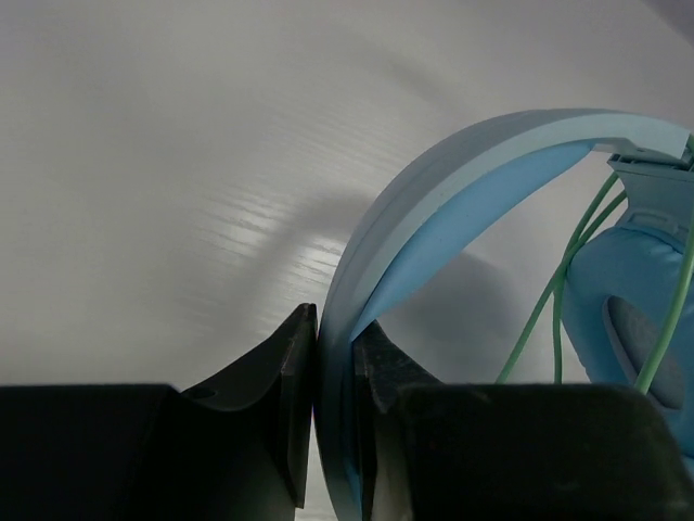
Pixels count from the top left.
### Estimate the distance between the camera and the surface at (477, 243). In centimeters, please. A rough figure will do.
It's about 27 cm away.

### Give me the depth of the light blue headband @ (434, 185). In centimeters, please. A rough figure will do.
Roughly 10 cm.

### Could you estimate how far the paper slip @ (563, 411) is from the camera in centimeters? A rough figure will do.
I can't tell, because I don't see any paper slip.

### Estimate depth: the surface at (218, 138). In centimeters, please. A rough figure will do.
Close to 20 cm.

